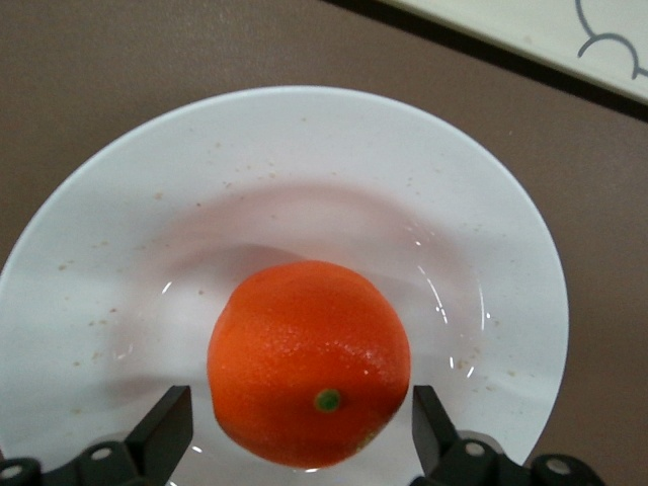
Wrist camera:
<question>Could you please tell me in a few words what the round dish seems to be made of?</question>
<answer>Glazed ceramic, it seems.</answer>
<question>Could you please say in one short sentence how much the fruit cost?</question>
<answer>I'm sorry, but I can't tell the fruit's price from a photo.</answer>
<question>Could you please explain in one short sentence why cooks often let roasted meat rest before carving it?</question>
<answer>Resting helps the meat keep more of its juices when it is cut.</answer>
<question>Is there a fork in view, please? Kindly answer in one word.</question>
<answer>No</answer>
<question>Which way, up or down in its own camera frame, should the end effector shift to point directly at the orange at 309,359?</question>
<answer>up</answer>
